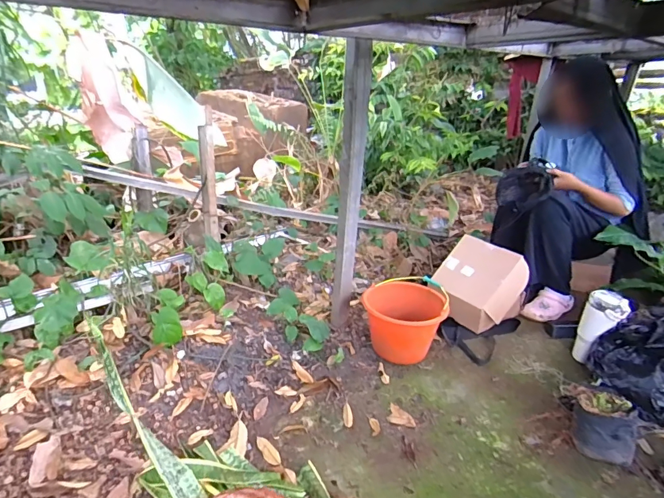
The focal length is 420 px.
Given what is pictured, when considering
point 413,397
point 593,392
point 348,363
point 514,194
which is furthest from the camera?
point 514,194

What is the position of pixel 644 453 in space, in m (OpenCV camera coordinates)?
(0.735, 0.483, 1.032)

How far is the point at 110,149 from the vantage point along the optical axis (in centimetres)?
180.4

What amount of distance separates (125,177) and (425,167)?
4.589ft

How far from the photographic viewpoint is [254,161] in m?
2.768

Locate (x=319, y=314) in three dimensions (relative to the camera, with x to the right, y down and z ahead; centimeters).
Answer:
(-4.7, 24.2, 155.5)

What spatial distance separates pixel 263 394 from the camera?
4.014 feet

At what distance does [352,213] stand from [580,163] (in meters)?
0.903

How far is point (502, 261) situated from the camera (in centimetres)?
151.9

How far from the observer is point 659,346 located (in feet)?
3.799

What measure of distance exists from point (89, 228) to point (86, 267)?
366mm

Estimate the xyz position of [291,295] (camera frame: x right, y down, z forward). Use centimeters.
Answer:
(-15.7, 17.8, 160.1)

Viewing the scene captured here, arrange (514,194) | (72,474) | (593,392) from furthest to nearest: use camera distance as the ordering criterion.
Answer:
(514,194)
(593,392)
(72,474)

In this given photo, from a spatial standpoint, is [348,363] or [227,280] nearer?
[348,363]

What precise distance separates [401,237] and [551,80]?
865 mm

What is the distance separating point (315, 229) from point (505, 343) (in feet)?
3.250

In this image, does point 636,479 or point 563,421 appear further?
point 563,421

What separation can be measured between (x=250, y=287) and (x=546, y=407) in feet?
3.355

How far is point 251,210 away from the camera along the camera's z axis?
1901 millimetres

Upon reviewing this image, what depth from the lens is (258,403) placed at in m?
1.194

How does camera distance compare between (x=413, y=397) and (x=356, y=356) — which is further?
(x=356, y=356)

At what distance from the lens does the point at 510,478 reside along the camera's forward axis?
0.978m

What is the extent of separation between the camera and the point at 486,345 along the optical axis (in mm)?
1438
